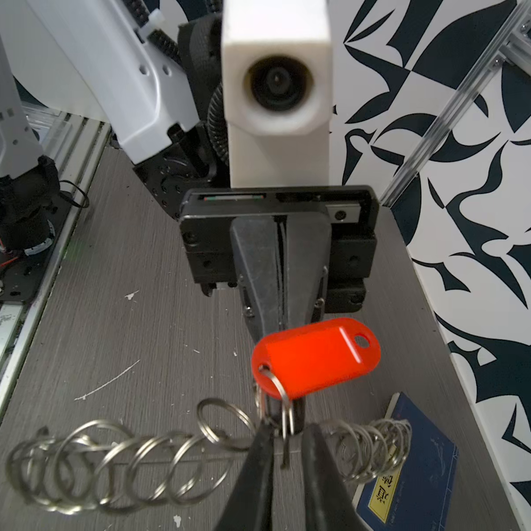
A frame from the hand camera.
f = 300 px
**Suppose both were swapped for identical balls at the same spots. Which ball would appear larger, the blue book or the tag @ column 320, row 355?**
the tag

**Which direction, right or left, would you tug the blue book to get it nearer the middle of the image?**
left

**If x-coordinates increased from the right edge toward the left edge, would the blue book have a higher x-coordinate than the tag @ column 320, row 355?**
no

**Would the blue book take up more of the picture if it were relocated to the tag @ column 320, row 355's position?**
yes

